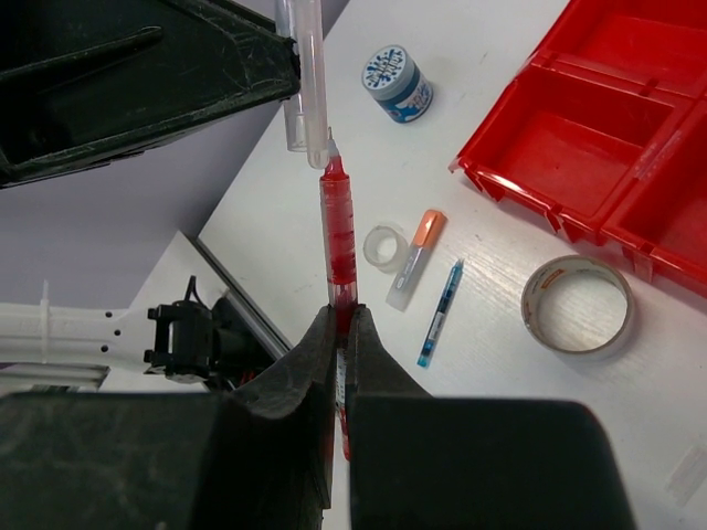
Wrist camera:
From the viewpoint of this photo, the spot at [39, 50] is 11.3 centimeters away.
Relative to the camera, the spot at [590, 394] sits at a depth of 36.6 centimeters.
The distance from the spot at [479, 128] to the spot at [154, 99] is 40.0 centimeters.
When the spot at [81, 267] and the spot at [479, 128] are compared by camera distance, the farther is the spot at [81, 267].
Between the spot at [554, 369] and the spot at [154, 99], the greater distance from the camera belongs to the spot at [554, 369].
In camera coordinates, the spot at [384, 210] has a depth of 54.0 centimeters.
